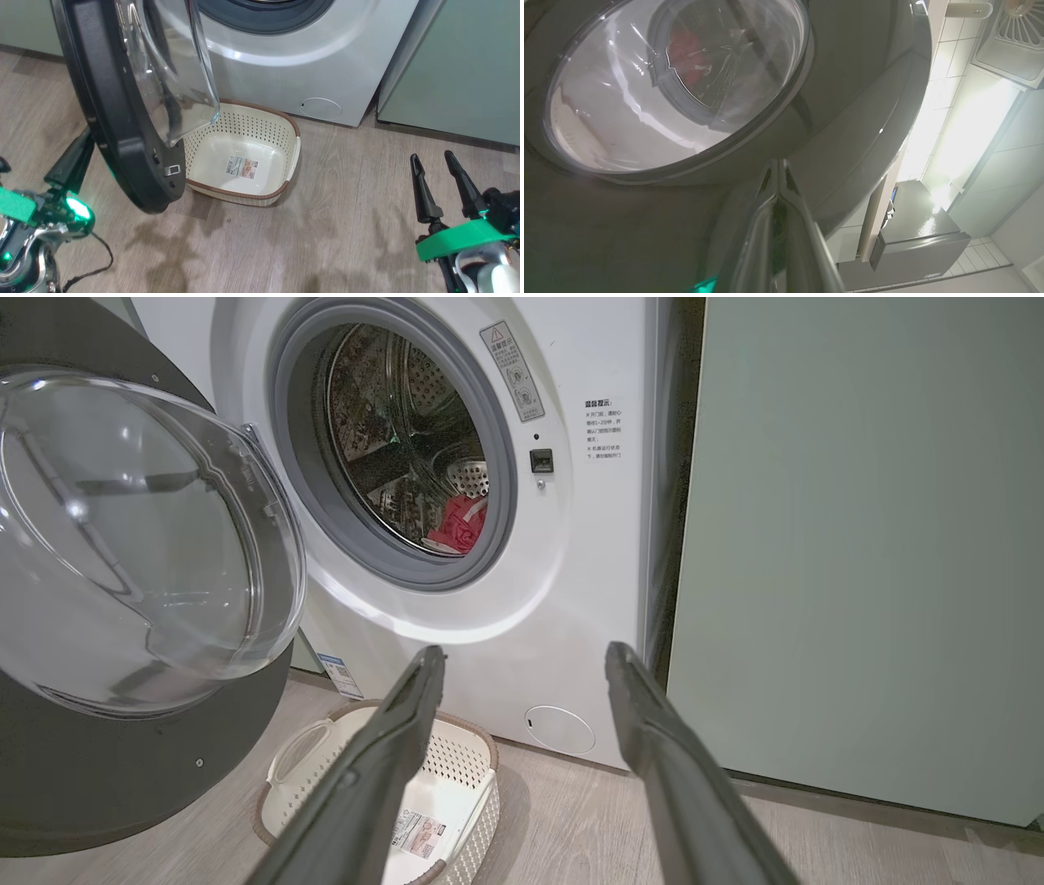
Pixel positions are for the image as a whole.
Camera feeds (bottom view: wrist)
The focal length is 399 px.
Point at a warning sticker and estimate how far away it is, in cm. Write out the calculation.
Location: (514, 371)
Opposite edges: (492, 325), (537, 418)
Size in the image = sqrt((537 - 492)**2 + (418 - 325)**2) = 103 px
Physical size ~ 8.5 cm
Distance from the camera = focal length * physical size / size in the image = 399 * 8.5 / 103 = 32.9 cm
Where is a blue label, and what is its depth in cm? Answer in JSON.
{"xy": [338, 674], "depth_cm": 78.2}
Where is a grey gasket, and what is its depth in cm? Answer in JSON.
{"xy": [502, 485], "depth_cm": 41.6}
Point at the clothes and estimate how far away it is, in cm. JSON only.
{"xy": [457, 524], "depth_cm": 64.4}
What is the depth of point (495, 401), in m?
0.368
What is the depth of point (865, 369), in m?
0.256
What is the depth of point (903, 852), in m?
0.483
